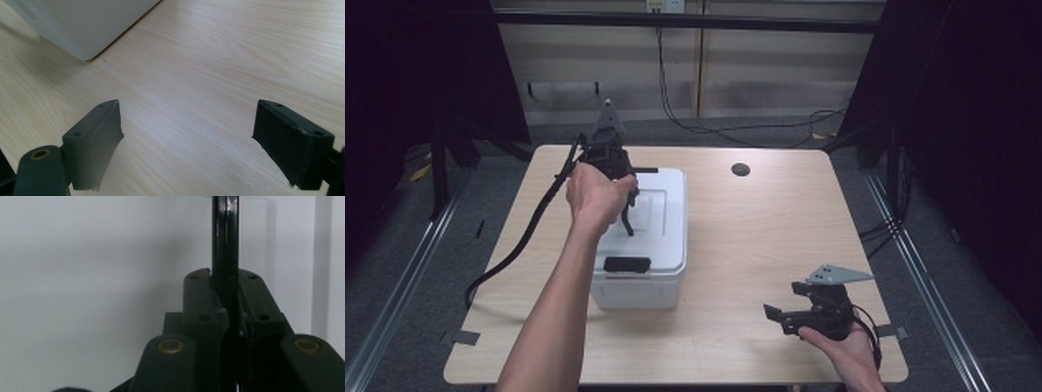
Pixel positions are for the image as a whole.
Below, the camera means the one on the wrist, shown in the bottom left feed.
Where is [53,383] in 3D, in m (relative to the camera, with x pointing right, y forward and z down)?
(-0.091, 0.256, 0.069)

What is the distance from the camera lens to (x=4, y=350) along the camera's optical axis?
24.9 cm

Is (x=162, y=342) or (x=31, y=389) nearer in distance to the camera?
(x=162, y=342)

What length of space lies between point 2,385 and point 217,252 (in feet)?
0.750

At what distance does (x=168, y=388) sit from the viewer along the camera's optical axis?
62 millimetres

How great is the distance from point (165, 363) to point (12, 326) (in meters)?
0.213

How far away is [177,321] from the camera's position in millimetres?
91

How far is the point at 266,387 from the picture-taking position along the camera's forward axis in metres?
0.082

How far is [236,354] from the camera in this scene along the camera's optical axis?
0.090 metres

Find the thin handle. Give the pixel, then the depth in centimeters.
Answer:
(224, 202), 9.0 centimeters

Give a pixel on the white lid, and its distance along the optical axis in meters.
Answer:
[84,246], 0.242 meters

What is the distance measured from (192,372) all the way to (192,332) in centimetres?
1.5

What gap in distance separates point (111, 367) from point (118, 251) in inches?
3.64

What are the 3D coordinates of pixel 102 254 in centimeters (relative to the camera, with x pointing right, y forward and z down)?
(-5.3, 24.5, -3.0)

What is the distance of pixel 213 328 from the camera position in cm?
8.0

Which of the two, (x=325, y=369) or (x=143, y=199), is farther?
(x=143, y=199)

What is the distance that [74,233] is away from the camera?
9.44 inches

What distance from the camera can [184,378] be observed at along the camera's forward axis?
0.212ft
